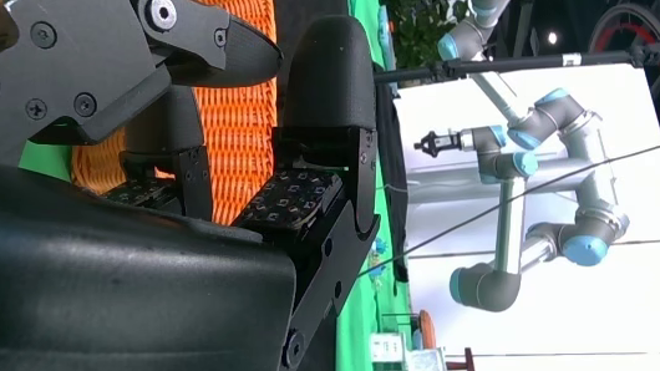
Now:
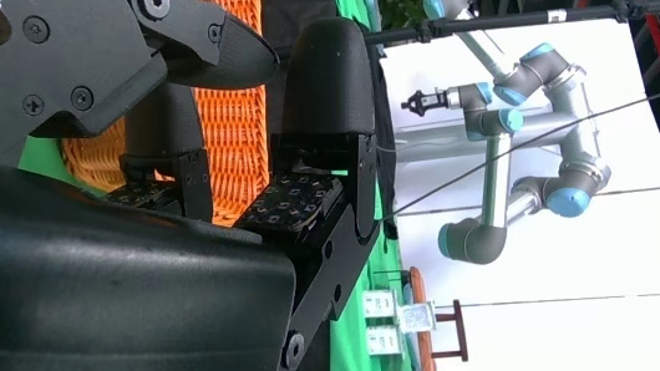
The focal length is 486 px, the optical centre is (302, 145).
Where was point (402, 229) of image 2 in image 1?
[413, 272]
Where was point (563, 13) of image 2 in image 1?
[578, 57]
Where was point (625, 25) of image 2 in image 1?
[641, 71]
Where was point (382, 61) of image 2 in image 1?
[396, 101]
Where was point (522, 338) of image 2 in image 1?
out of view
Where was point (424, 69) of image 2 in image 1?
[437, 111]
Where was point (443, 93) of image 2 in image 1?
[457, 135]
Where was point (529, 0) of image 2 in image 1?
[544, 47]
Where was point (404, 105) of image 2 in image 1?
[416, 145]
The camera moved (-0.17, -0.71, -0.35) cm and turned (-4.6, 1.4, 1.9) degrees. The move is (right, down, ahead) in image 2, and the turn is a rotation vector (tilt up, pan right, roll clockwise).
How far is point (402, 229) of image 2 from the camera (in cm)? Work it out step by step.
Match in image 1: (413, 272)
Lens distortion: small
Corrected for the turn = (413, 272) rotated by (4.6, -1.4, -1.9) degrees = (402, 227)
Parallax in y = 227 - 229 = -2 px, too small to triangulate
Estimated depth ≈ 203.8 cm
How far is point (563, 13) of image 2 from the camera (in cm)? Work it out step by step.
Match in image 1: (578, 57)
Lens distortion: small
Corrected for the turn = (578, 57) rotated by (4.6, -1.4, -1.9) degrees = (564, 8)
Parallax in y = 8 - 13 = -5 px, too small to triangulate
Estimated depth ≈ 87.2 cm
